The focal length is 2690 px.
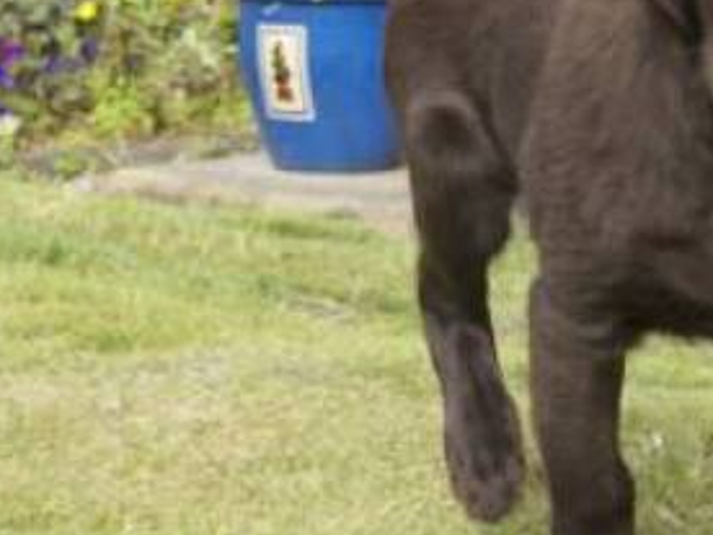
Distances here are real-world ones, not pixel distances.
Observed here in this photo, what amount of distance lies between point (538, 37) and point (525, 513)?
2.61 feet

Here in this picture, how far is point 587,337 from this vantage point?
11.9 feet

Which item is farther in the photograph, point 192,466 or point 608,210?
point 192,466

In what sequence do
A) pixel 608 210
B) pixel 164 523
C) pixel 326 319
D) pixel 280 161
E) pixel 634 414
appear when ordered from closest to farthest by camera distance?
pixel 608 210, pixel 164 523, pixel 634 414, pixel 326 319, pixel 280 161

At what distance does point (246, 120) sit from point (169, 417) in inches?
195

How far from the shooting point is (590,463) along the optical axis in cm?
366

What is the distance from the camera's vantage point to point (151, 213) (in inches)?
299

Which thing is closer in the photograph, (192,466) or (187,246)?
(192,466)

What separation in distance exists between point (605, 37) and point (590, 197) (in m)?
0.27

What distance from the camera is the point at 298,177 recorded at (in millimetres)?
8639

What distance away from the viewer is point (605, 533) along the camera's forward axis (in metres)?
3.70

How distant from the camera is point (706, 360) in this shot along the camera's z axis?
6.11 metres

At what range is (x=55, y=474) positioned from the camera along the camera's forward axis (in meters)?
4.46

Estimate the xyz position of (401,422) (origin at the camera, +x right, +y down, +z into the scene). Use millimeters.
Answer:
(82, 280, 4866)

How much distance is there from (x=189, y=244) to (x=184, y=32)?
8.89 feet

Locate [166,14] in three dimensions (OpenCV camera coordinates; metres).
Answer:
(-0.69, -0.92, 9.77)

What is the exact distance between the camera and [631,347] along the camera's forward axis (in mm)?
3700

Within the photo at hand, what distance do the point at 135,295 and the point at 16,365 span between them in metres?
0.69

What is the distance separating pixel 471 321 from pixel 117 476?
0.64 meters

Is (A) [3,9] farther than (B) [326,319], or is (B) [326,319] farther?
(A) [3,9]

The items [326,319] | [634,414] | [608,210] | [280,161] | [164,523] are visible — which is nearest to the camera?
[608,210]

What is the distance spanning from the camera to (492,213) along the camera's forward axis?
434 cm

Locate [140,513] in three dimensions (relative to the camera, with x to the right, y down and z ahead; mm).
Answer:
(-342, 389, 4275)
